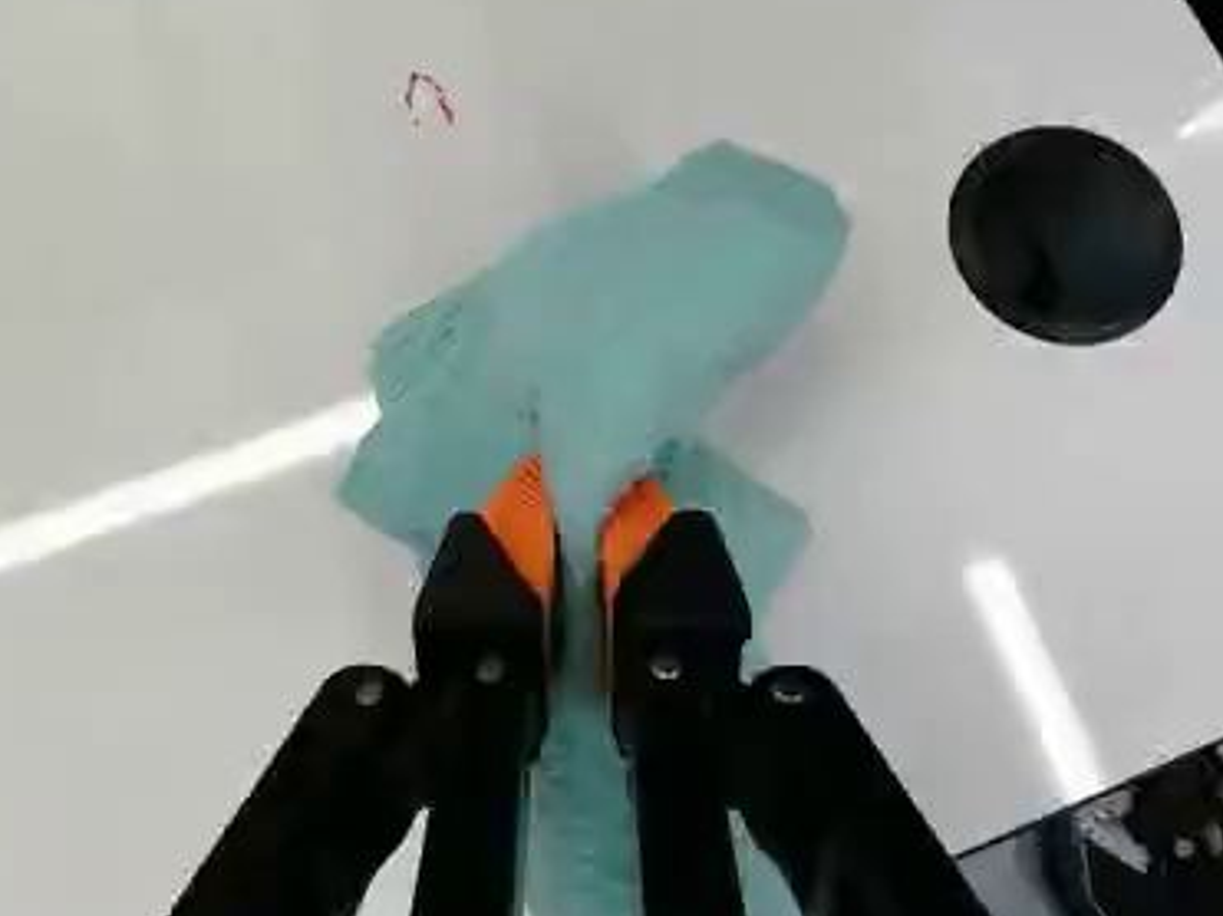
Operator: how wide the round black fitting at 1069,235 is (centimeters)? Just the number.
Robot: 9.1
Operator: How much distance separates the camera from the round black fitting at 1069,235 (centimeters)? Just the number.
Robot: 30.8
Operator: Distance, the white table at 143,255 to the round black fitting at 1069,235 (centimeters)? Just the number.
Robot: 36.8
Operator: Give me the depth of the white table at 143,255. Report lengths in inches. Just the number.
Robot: 12.5
